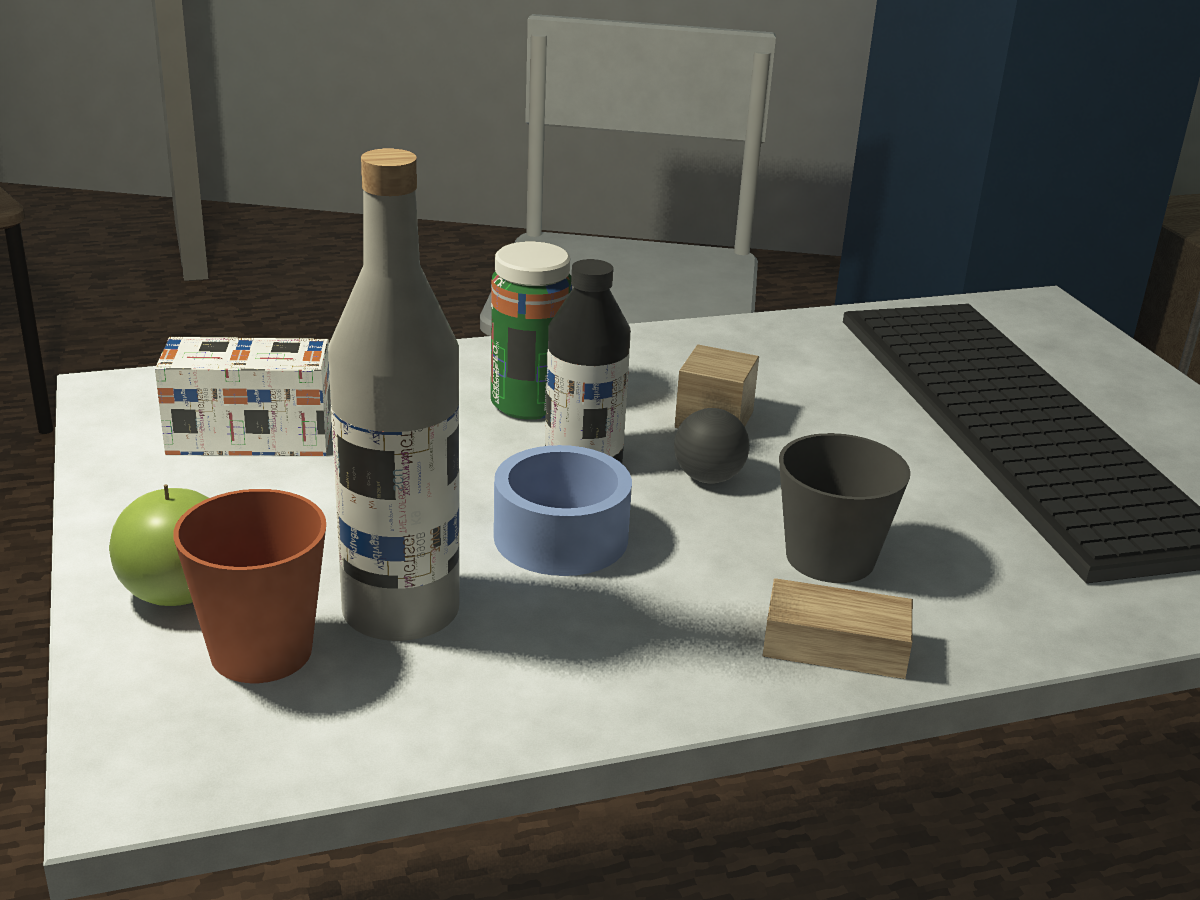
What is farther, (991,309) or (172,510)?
(991,309)

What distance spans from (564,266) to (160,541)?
1.268 feet

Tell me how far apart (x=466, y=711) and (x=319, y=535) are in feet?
0.442

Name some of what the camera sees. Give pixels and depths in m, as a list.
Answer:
- keyboard (1037,443): 1.130 m

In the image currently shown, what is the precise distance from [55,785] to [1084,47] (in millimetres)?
2540

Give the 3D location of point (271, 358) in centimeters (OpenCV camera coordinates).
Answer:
(-24.5, -6.8, 107.0)

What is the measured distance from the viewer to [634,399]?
1.199 meters

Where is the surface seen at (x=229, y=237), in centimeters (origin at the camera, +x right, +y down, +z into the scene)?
(-97.0, -55.7, 375.1)

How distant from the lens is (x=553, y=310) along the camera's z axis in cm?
111.2

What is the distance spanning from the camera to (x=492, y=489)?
106.3cm

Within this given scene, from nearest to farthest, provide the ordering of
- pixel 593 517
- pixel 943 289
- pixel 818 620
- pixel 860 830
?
1. pixel 818 620
2. pixel 593 517
3. pixel 860 830
4. pixel 943 289

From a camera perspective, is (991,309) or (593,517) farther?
(991,309)

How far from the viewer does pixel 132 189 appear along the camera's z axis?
157.17 inches

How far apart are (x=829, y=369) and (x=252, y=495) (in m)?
0.580

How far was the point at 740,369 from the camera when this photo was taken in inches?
44.84

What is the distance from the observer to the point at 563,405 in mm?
1058

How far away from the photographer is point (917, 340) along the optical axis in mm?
1288

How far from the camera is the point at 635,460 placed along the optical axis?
3.644ft
